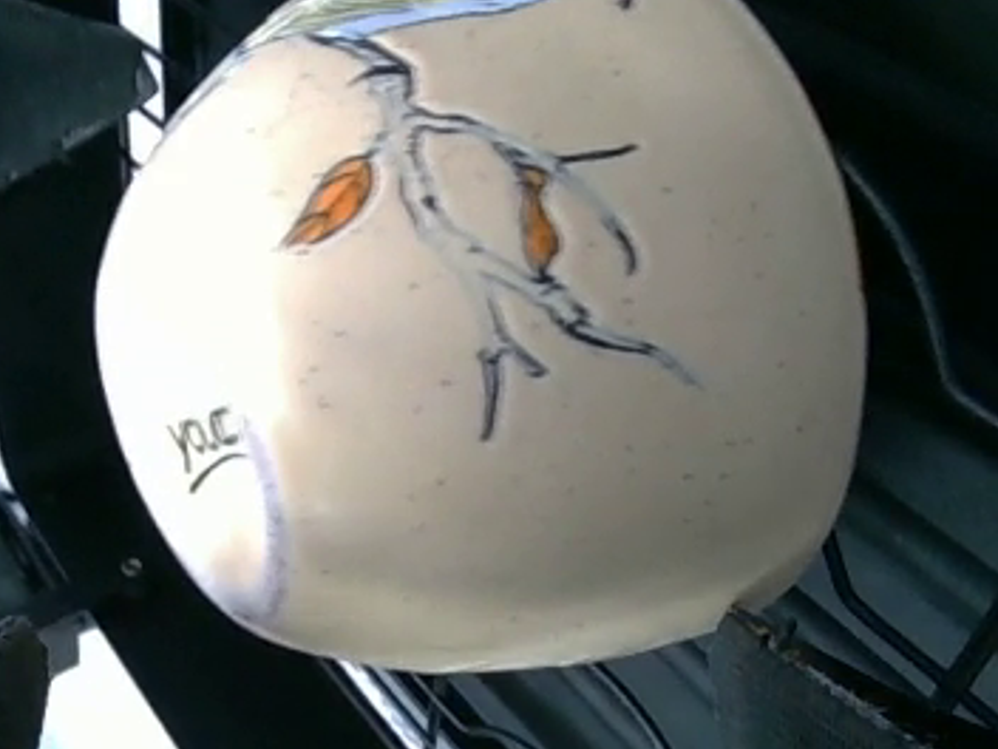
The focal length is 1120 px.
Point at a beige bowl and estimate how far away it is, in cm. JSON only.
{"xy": [486, 313], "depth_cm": 11.6}
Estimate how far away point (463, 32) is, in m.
0.123
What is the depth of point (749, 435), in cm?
12.1
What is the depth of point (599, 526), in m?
0.121
